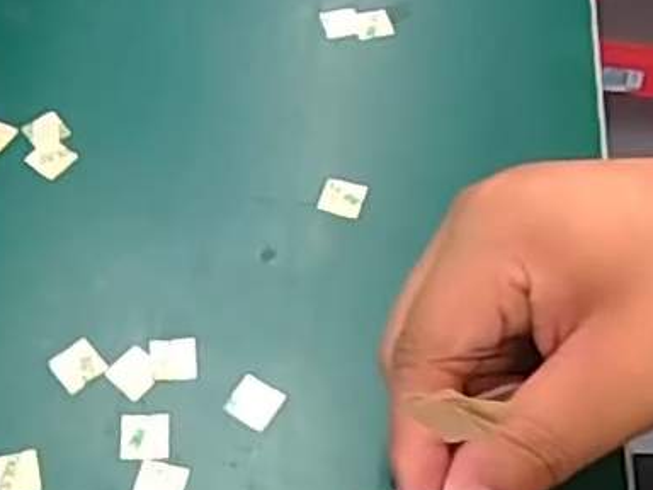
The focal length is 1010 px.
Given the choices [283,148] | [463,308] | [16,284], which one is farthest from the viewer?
[283,148]

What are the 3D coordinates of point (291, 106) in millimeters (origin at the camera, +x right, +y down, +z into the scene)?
(-15, -57, 413)

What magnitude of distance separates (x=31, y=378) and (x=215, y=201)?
0.317ft

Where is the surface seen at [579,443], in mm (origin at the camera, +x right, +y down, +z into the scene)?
(61, 48, 260)

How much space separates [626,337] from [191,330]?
0.488ft

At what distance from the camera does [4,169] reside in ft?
1.26

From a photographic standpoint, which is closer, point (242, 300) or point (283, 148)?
point (242, 300)

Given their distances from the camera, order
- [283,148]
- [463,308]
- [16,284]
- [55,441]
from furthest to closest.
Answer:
[283,148] > [16,284] > [55,441] > [463,308]

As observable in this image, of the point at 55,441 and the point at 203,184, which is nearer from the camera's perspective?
the point at 55,441

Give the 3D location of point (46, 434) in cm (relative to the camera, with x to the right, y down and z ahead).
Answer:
(-9.1, 6.2, 32.3)

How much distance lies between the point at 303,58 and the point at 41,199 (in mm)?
127

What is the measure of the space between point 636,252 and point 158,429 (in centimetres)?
15.7

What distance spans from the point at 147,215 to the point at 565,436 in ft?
0.59

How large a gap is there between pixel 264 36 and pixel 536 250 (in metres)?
0.22

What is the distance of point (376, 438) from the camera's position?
332 mm

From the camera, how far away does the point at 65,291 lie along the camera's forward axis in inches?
14.00

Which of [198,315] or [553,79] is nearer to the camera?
[198,315]

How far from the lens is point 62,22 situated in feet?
1.44

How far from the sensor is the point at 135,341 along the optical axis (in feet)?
1.14

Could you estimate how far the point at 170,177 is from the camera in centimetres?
38.8

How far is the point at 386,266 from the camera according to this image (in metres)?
0.36

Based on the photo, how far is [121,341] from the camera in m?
0.35

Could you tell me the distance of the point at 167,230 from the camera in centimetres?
37.3
